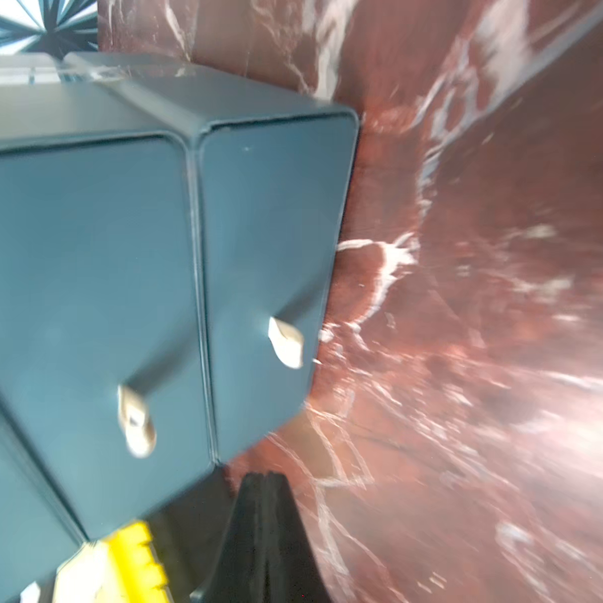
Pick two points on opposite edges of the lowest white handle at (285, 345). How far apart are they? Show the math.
Actual size ≈ 1.9 cm
Opposite edges: (284, 363), (287, 322)
Size in the image = √((287 - 284)² + (363 - 322)²) = 41 px
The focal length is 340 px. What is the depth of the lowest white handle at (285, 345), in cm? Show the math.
Depth = focal length × actual size / size in the image = 340 × 1.9 / 41 = 15.8 cm
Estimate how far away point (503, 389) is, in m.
0.12
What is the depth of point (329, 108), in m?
0.13
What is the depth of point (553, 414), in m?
0.11
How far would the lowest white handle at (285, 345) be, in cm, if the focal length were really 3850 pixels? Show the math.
Depth = focal length × actual size / size in the image = 3850 × 1.9 / 41 = 178.4 cm
